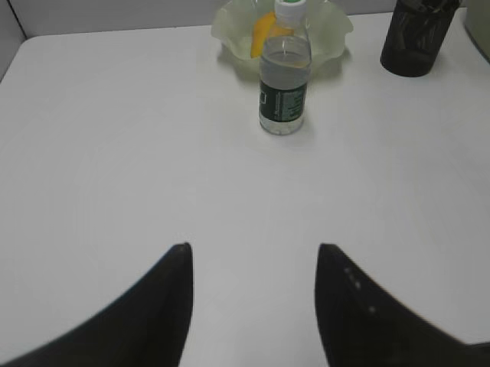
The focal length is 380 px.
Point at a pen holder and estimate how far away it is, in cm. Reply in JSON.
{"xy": [413, 39], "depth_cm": 53.2}
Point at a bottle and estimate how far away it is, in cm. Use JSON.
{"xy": [285, 76], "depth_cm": 42.6}
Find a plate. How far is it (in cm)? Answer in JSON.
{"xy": [329, 31], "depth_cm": 59.6}
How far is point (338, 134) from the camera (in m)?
0.491
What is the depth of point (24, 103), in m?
0.537
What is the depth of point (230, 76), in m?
0.575
